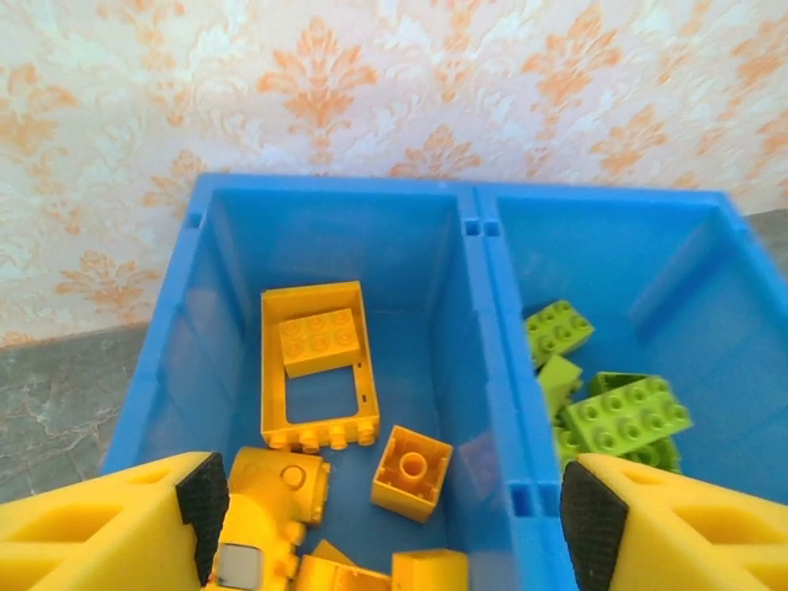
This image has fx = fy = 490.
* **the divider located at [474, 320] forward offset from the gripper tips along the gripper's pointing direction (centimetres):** 12.9
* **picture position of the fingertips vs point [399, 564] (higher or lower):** higher
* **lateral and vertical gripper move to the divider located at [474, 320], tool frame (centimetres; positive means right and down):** [3.7, 3.6]
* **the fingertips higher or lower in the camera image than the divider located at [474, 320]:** lower
